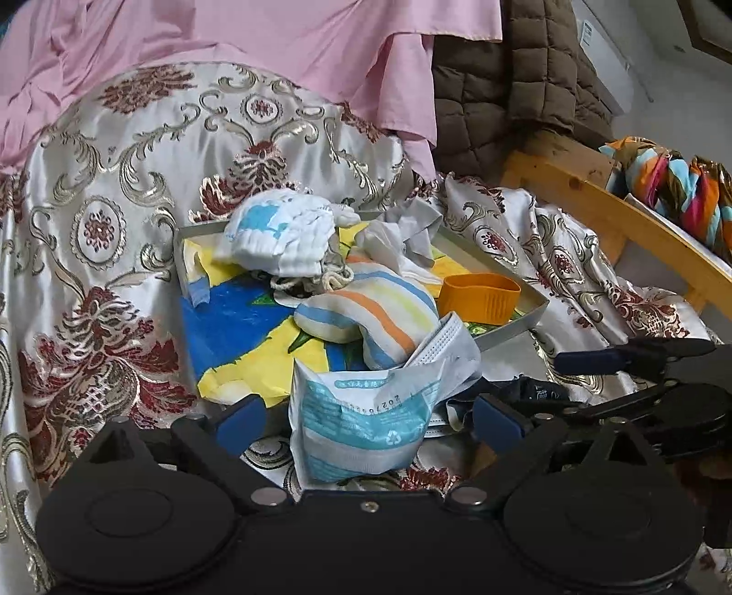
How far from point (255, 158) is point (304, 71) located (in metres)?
0.503

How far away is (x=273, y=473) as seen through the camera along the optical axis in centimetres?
18.1

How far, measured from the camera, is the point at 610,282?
38.5 centimetres

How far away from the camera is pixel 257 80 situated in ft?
1.437

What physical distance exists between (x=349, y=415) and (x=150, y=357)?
147 mm

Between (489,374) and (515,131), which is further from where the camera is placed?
(515,131)

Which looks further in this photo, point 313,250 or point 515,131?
point 515,131

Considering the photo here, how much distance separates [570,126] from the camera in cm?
49.8

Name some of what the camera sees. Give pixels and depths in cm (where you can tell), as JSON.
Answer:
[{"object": "white-and-blue glove", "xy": [274, 233], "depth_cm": 28.4}, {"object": "teal-and-white packet", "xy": [361, 425], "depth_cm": 14.9}, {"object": "orange band", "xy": [481, 298]}, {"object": "striped cloth", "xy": [379, 320], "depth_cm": 25.2}, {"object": "wooden bed rail", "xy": [594, 201], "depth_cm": 50.4}, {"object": "grey face mask", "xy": [452, 347], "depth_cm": 22.2}]

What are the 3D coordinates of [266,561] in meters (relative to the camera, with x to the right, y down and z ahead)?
(-0.016, 0.039, 0.042)

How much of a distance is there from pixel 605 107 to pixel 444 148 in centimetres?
166.0

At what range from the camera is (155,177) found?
302 mm

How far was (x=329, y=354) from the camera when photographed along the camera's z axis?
0.269m

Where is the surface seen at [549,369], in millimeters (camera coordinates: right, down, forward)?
(181, 53, 310)

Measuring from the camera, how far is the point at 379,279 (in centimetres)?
29.4

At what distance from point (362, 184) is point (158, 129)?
29.7 centimetres

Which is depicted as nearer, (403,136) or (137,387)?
(137,387)

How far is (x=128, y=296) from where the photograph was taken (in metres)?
0.231
